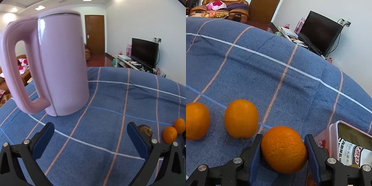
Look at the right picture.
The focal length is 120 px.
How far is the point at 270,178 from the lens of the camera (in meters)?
0.10

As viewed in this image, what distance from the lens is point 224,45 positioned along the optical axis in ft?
0.54

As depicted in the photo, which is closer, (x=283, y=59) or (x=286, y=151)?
(x=286, y=151)

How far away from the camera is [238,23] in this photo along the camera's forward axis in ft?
0.61

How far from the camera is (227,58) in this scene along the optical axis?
0.540 ft

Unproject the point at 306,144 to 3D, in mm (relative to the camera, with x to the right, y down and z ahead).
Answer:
(24, 44, 96)

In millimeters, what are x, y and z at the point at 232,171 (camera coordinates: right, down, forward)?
(-29, 47, 59)

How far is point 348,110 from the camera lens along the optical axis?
169mm

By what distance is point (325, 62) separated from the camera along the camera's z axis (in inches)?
7.33

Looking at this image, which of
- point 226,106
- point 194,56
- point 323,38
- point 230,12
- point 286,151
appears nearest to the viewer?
point 286,151

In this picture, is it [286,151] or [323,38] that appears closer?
[286,151]

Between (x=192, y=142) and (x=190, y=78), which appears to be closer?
(x=192, y=142)

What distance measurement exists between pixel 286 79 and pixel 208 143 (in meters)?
0.12

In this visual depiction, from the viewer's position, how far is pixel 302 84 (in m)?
0.17

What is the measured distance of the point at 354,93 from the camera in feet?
0.58

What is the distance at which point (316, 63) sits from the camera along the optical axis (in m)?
0.18

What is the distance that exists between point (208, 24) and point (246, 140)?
213 mm

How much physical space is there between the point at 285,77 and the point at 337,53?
139.1cm

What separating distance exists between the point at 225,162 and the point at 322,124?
0.13 meters

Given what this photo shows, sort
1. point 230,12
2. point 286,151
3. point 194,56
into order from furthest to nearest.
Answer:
point 230,12 > point 194,56 > point 286,151

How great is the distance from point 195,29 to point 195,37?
2.5 centimetres

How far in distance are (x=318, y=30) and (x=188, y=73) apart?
63.86 inches

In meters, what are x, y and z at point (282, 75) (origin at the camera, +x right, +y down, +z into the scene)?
(0.005, -0.024, 0.166)
